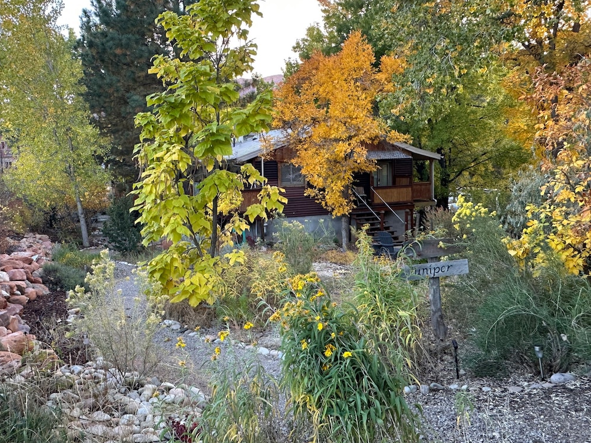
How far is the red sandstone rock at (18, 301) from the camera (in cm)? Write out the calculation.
Endpoints: (9, 297), (28, 301)
Actual size ≈ 25.8 cm
Size in pixels = sqrt((28 - 9)^2 + (301 - 297)^2) = 19 px
Focal length ≈ 420 px
Distance = focal length * actual size / size in pixels = 420 * 25.8 / 19 = 570.3 cm
